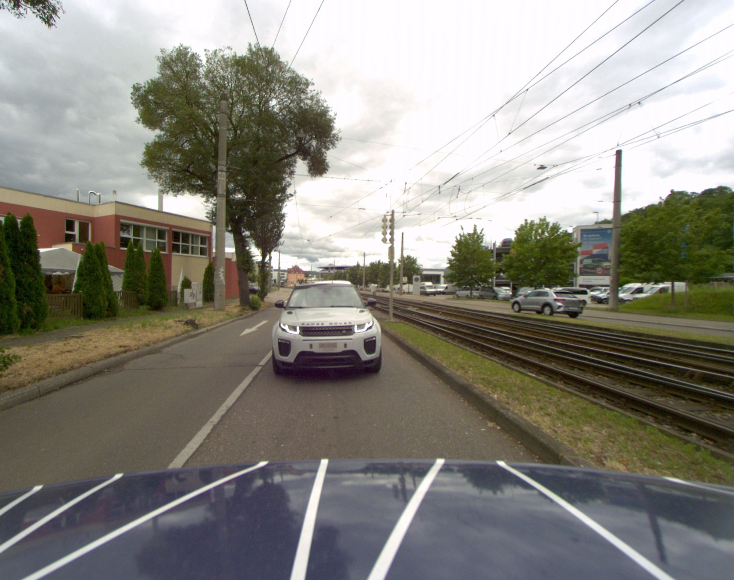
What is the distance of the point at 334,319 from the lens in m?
5.89

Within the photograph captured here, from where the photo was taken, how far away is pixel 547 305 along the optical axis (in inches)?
817

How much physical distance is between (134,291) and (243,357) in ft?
36.3

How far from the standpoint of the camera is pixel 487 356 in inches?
350

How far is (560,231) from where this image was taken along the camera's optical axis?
113 feet

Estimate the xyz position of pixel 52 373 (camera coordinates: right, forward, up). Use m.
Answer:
(-5.48, 5.34, -1.46)

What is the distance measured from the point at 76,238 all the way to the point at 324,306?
75.0 feet

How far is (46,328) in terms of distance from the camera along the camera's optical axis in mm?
9460

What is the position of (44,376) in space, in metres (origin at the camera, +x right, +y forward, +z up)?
(-5.49, 5.20, -1.47)

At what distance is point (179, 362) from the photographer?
739 cm

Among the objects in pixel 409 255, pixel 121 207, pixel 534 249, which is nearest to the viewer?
pixel 121 207

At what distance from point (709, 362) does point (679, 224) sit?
1805cm

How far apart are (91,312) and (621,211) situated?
3190cm

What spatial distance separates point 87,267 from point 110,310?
1.92 m

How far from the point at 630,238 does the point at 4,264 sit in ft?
104

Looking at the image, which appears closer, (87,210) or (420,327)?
(420,327)

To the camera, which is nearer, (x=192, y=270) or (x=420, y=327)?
(x=420, y=327)

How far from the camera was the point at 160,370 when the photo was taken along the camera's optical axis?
22.1ft

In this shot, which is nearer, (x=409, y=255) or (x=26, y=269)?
(x=26, y=269)

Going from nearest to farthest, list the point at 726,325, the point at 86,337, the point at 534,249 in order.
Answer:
the point at 86,337 < the point at 726,325 < the point at 534,249

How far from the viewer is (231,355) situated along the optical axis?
8.25 m

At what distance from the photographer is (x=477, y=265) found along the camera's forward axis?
4549 cm

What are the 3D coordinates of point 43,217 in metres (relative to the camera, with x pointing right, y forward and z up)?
(-20.39, 19.22, 4.57)
